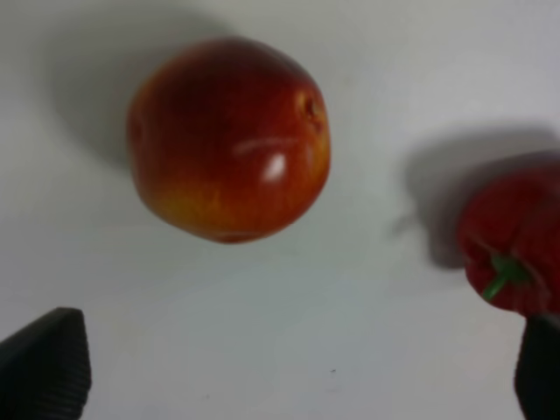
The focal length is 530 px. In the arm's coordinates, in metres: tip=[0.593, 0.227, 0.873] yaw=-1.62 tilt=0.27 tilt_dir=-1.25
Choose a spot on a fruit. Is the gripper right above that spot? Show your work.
Fruit: at (228, 126)
Spot straight below the gripper: (250, 252)
Error right in the picture: about -0.007 m
Error up in the picture: about 0.044 m
Picture right, in the arm's axes = (cos(yaw), sin(yaw)) = (cos(-1.62), sin(-1.62)) = (-0.049, -0.999)
Picture up, in the arm's axes = (-sin(yaw), cos(yaw)) = (0.999, -0.049)
Move = error right * picture right + error up * picture up = -0.007 * (-0.049, -0.999) + 0.044 * (0.999, -0.049) = (0.044, 0.005) m
Goal = tip + move = (0.593, 0.227) + (0.044, 0.005) = (0.637, 0.232) m
Length of the move = sqrt(0.044^2 + 0.005^2) = 0.044 m
Lined up (within 0.02 m)? 0.044 >= 0.02, so no
